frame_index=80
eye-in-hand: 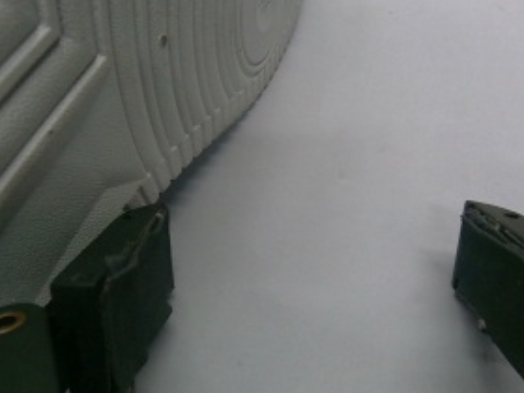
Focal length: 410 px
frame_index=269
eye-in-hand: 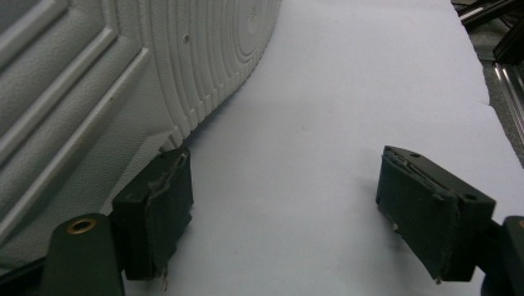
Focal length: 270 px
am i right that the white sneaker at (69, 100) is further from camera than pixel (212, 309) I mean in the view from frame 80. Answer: No
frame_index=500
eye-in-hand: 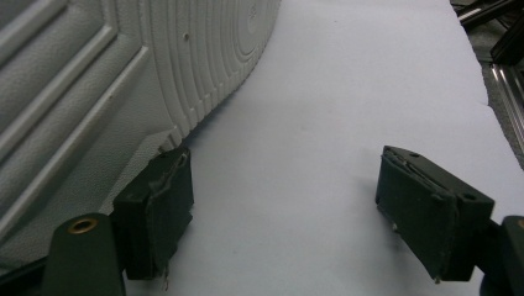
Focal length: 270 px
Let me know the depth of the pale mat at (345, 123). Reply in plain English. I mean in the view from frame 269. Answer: The distance between the camera and the pale mat at (345, 123) comes out to 127 millimeters.
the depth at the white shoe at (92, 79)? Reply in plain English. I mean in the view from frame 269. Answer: The distance between the lens and the white shoe at (92, 79) is 60 millimeters.
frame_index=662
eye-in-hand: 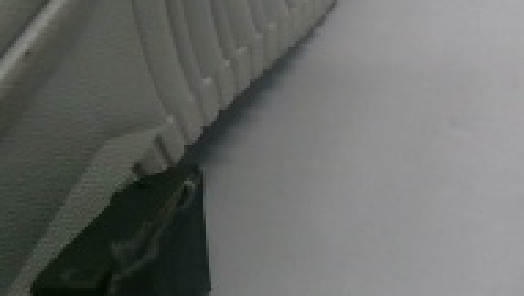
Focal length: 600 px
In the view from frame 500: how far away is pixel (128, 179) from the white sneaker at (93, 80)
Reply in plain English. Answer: The vector from the white sneaker at (93, 80) to pixel (128, 179) has a length of 27 millimeters.
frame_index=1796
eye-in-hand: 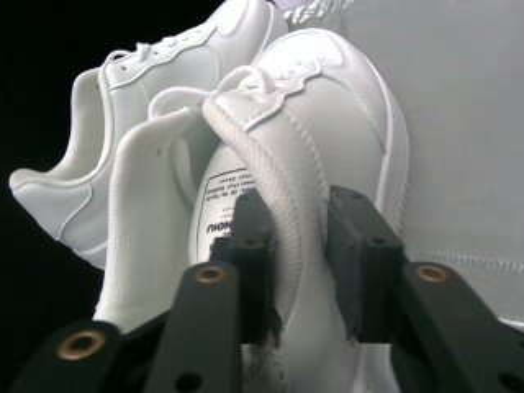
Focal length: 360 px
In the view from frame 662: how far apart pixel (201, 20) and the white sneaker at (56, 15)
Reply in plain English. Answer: The real-world distance between pixel (201, 20) and the white sneaker at (56, 15) is approximately 29 millimeters.
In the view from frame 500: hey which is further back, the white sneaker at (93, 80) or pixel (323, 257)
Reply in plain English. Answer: Given the white sneaker at (93, 80) and pixel (323, 257), the farther one from the lens is pixel (323, 257).
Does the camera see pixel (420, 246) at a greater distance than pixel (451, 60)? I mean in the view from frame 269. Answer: No
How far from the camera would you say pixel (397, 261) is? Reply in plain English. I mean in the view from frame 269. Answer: Pixel (397, 261) has a depth from the camera of 93 millimeters.
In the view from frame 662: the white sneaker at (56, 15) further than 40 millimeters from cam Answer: Yes
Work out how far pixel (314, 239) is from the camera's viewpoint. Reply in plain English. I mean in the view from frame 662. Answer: The photo places pixel (314, 239) at a depth of 110 millimeters.
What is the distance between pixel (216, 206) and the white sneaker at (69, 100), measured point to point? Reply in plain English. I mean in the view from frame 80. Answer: A string stretched from pixel (216, 206) to the white sneaker at (69, 100) would measure 58 millimeters.
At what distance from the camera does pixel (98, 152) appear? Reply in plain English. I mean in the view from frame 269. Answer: The depth of pixel (98, 152) is 68 millimeters.
